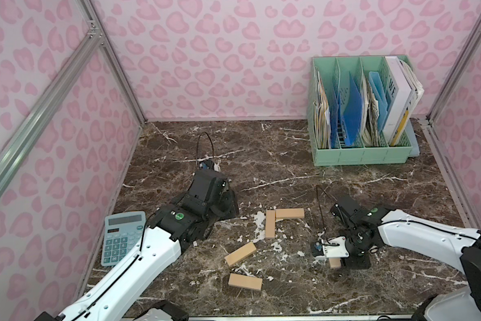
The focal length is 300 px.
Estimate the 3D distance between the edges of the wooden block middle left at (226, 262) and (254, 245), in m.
0.092
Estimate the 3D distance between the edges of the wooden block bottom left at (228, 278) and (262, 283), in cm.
9.5
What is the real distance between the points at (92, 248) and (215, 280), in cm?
42.0
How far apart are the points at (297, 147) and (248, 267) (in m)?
0.468
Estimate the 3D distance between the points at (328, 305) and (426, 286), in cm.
27.6
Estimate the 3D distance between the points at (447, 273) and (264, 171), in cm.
62.3
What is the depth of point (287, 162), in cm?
109.7
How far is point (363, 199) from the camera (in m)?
1.002
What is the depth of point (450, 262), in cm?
50.4
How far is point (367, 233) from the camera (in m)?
0.641
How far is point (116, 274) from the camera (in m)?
0.461
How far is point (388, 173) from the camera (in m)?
1.065
